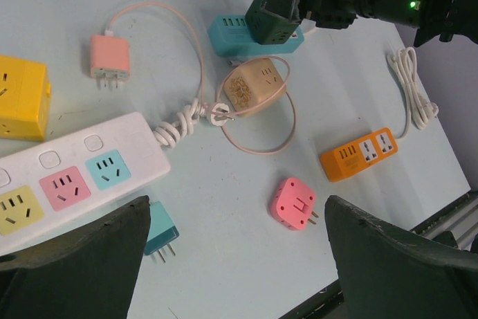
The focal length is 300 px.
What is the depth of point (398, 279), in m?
0.08
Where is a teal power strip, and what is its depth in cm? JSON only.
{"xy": [230, 38], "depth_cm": 42.0}
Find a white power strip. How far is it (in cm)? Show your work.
Pixel: (12, 197)
Opposite edges: (34, 147), (60, 225)
Apparent size = √((60 − 34)² + (225 − 147)²) = 82 px
Actual size ≈ 7.7 cm
Depth = focal length × actual size ÷ apparent size = 300 × 7.7 ÷ 82 = 28.2 cm
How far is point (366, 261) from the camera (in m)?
0.10
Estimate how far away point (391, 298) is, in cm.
8.5
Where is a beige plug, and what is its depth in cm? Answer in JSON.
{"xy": [255, 81], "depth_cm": 38.5}
